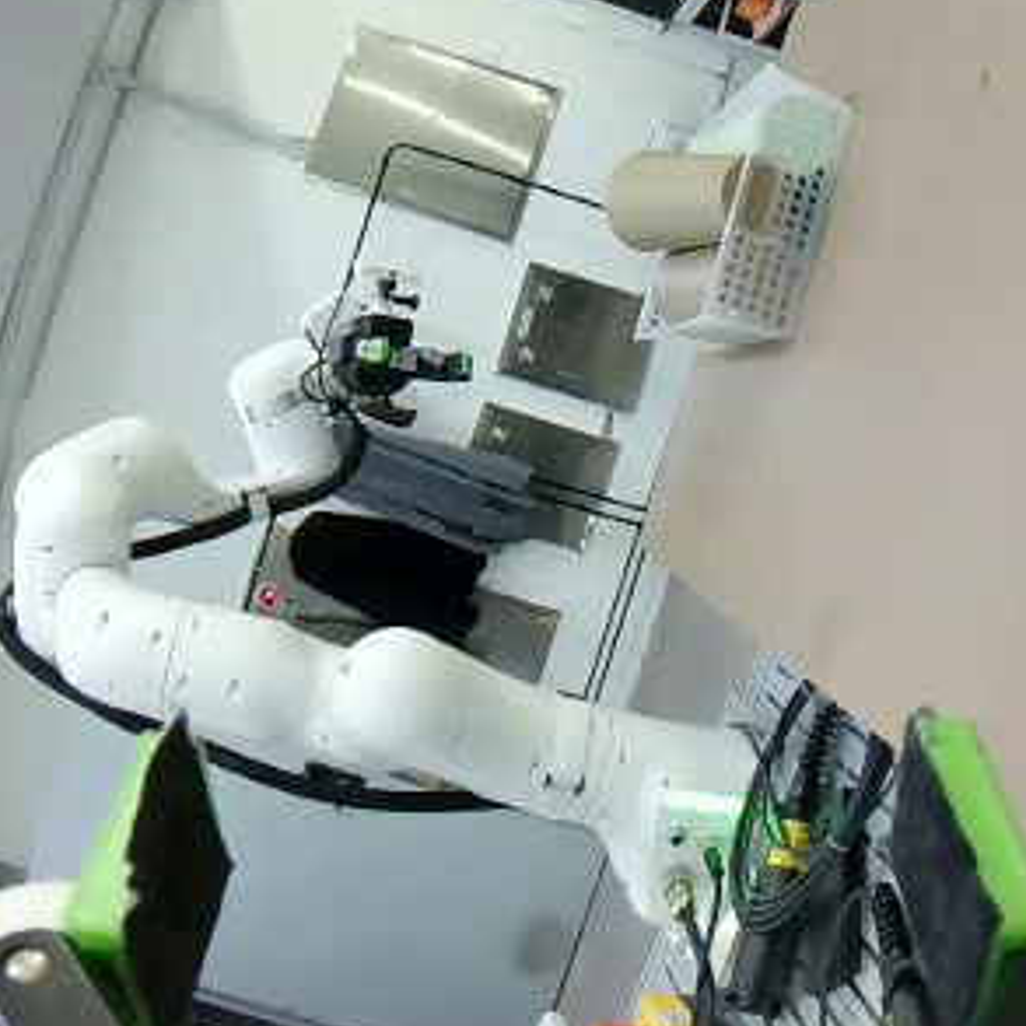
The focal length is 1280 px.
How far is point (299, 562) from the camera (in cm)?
393.8
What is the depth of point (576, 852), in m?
3.917
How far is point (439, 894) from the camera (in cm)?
386.7
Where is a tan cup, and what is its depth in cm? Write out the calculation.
Location: (663, 201)
Edges: (691, 155), (691, 246)
Size in pixels = 246 - 155 = 91 px
Physical size: about 7.2 cm
Depth = focal length * physical size / size in pixels = 1280 * 7.2 / 91 = 101.3 cm
